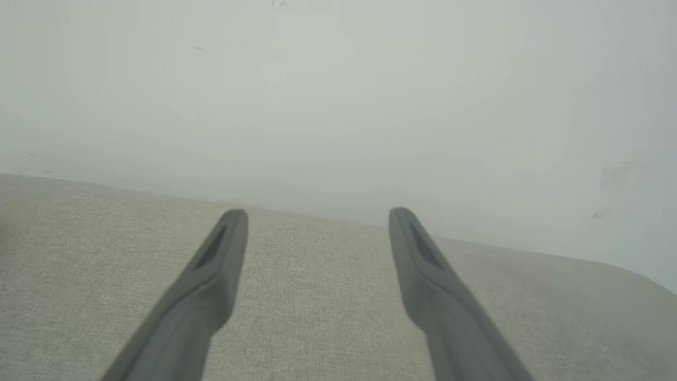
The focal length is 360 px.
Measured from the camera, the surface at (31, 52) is 51.4 cm away.
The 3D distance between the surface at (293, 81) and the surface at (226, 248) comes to 53.1 cm.
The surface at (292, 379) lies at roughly 24.9 cm from the camera.
